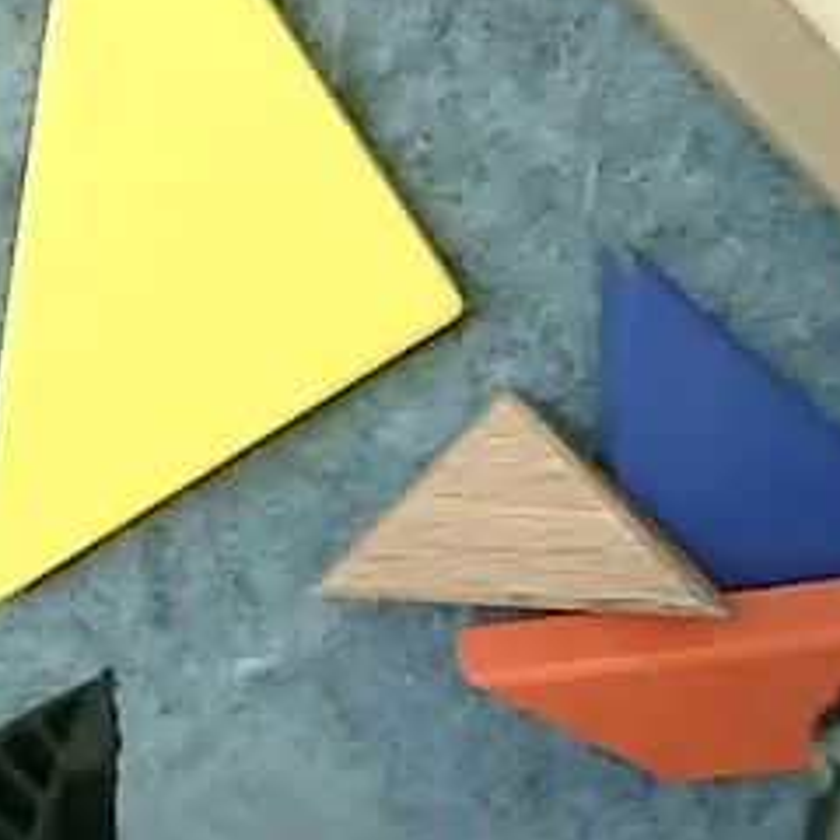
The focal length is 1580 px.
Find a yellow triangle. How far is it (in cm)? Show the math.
Location: (180, 218)
Endpoints: (27, 177), (419, 230)
Size in pixels = √((419 - 27)² + (230 - 177)²) = 396 px
Real size ≈ 4.1 cm
Distance from the camera = focal length × real size / size in pixels = 1580 × 4.1 / 396 = 16.4 cm
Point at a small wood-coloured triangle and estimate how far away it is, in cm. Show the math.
Location: (519, 523)
Endpoints: (520, 607), (534, 411)
Size in pixels = √((534 - 520)² + (607 - 411)²) = 196 px
Real size ≈ 2.2 cm
Distance from the camera = focal length × real size / size in pixels = 1580 × 2.2 / 196 = 17.7 cm
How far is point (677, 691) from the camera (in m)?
0.178
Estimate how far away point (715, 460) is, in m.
0.175
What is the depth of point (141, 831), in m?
0.204
